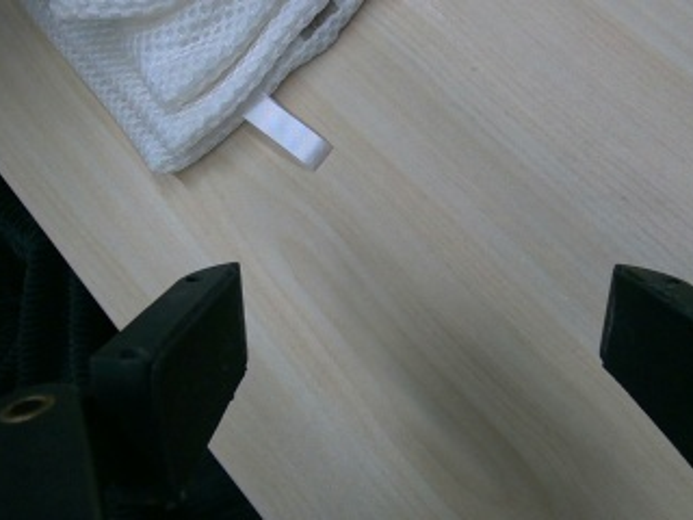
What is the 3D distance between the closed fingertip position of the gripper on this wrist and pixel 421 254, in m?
0.038

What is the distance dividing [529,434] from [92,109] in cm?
19.5

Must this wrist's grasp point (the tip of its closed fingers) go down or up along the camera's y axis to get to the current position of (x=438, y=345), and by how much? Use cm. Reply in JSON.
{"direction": "down", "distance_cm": 2.0}

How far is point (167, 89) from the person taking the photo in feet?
0.522

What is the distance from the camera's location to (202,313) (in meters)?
0.079

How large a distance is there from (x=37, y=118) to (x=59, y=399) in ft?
0.573

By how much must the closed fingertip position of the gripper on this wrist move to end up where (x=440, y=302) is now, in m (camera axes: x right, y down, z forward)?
(0.012, 0.007, 0.033)

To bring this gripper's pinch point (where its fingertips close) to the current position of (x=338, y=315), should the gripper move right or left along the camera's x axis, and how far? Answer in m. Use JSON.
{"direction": "left", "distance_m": 0.020}

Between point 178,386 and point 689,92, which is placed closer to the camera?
point 178,386

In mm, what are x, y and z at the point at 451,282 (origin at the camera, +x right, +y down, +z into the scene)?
(33, 7, 144)

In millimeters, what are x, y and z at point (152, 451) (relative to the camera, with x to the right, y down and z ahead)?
(-26, 26, 67)

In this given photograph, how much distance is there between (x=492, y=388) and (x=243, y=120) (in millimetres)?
121

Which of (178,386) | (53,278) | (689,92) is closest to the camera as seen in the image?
(178,386)

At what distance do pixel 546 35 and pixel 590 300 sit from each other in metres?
0.085

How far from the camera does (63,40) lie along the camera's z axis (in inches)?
7.55

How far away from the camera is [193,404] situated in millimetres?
76

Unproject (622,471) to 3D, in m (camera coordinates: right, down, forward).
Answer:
(0.077, 0.059, 0.126)

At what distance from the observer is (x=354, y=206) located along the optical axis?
0.155m

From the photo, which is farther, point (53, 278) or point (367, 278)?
point (53, 278)

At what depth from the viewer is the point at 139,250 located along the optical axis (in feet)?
0.576

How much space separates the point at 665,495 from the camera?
0.122m

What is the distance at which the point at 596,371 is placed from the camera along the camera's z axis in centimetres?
13.0

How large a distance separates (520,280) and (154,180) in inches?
5.23

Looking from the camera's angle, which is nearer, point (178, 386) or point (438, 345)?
point (178, 386)

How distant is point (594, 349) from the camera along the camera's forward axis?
0.131 meters

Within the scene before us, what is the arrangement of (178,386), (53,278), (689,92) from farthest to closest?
1. (53,278)
2. (689,92)
3. (178,386)

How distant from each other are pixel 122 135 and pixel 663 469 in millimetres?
210
